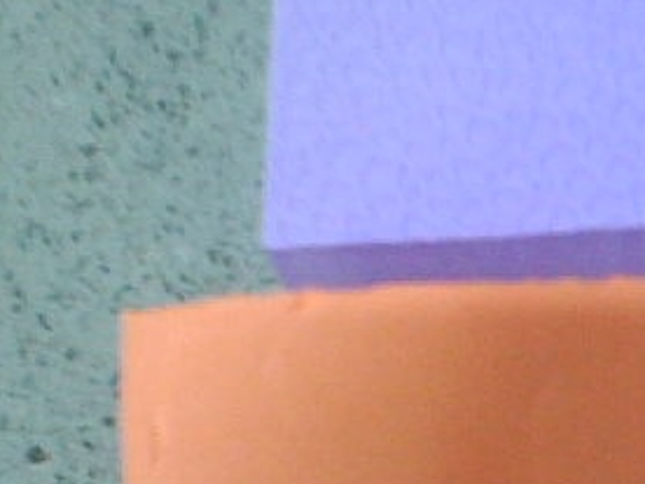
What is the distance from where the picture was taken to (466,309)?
0.089 meters

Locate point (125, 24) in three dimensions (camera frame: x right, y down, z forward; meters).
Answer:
(-0.036, -0.040, 0.226)

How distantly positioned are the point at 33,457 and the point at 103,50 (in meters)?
0.079

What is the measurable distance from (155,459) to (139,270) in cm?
11.1

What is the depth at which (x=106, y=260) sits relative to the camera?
0.664ft

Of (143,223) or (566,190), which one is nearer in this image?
(566,190)

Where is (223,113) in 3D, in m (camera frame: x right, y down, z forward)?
(-0.017, -0.023, 0.213)

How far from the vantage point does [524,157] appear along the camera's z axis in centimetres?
12.7

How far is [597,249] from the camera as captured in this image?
12.4cm

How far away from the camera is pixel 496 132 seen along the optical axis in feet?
0.426

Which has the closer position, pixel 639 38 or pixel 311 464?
pixel 311 464

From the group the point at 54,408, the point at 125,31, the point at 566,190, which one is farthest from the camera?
the point at 125,31

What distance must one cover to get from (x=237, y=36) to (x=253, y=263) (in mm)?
48

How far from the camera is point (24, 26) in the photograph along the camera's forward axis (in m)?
0.230

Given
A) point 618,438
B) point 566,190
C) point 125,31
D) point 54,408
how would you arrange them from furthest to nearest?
1. point 125,31
2. point 54,408
3. point 566,190
4. point 618,438

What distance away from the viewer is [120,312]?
19.7cm

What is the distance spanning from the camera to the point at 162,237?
20.3cm

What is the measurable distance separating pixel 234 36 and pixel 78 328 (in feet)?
0.205

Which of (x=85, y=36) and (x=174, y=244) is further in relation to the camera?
(x=85, y=36)

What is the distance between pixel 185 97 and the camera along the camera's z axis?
8.50 inches

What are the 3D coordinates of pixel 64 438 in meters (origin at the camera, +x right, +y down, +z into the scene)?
(-0.040, 0.031, 0.188)
